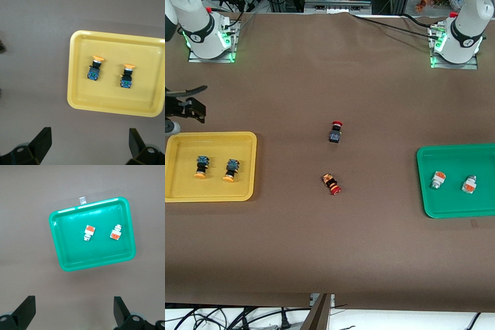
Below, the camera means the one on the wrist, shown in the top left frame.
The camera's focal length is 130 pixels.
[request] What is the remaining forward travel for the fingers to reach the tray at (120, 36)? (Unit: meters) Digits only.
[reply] 0.276
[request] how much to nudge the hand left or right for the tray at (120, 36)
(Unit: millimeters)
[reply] right by 75
